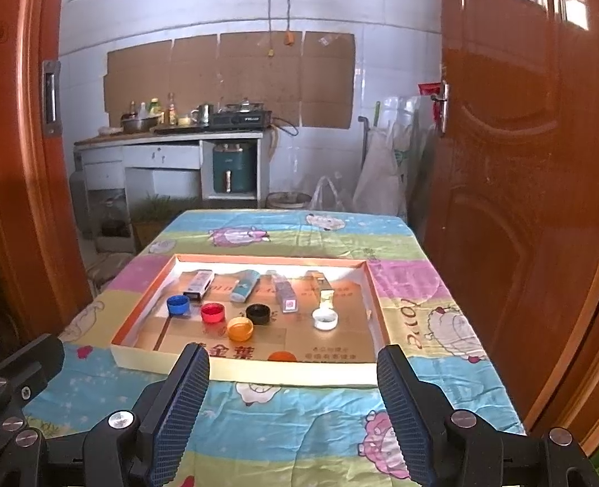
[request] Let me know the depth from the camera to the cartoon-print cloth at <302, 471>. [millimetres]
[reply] 234 mm.
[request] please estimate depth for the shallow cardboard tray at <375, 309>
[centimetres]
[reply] 42.4 cm.
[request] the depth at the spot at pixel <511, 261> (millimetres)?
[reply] 687 mm.
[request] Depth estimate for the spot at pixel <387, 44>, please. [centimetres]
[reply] 197.1 cm.
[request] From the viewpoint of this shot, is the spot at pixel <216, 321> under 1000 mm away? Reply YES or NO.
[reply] YES.
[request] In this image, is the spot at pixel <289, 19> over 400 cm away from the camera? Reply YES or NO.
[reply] NO.
